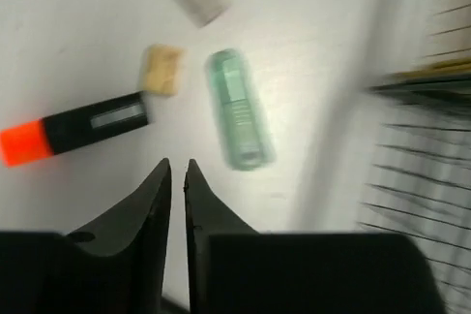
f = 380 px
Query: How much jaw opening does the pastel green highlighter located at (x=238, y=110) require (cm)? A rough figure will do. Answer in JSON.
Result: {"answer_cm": 3}
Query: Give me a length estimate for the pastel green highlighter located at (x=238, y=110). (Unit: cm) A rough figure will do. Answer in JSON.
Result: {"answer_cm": 9}
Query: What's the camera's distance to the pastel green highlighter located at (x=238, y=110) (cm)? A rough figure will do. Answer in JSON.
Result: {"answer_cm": 28}
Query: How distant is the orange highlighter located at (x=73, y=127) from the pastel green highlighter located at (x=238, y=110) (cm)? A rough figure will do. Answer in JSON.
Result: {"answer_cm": 12}
